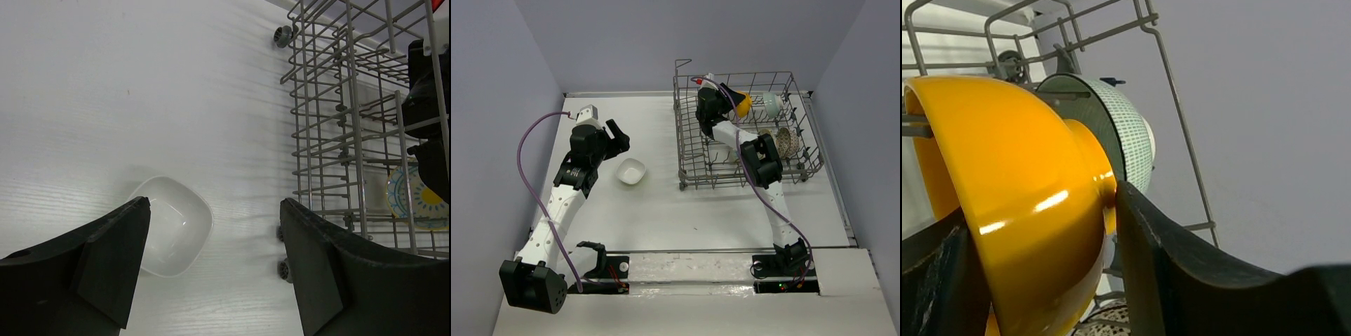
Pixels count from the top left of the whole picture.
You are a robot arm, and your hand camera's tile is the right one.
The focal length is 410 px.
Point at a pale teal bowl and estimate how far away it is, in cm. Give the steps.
Position in the image: (1132, 135)
Edges: (1063, 72), (1152, 168)
Apparent size = sqrt((1152 - 1063)**2 + (168 - 72)**2) = 131 px
Actual size ~ 8.7 cm
Depth = focal length * actual size / apparent size = 410 * 8.7 / 131 = 27.2 cm
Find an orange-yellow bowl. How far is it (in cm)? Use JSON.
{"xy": [1020, 197], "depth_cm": 11.3}
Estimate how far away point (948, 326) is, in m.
0.084
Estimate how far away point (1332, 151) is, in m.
0.460
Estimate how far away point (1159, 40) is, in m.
0.355
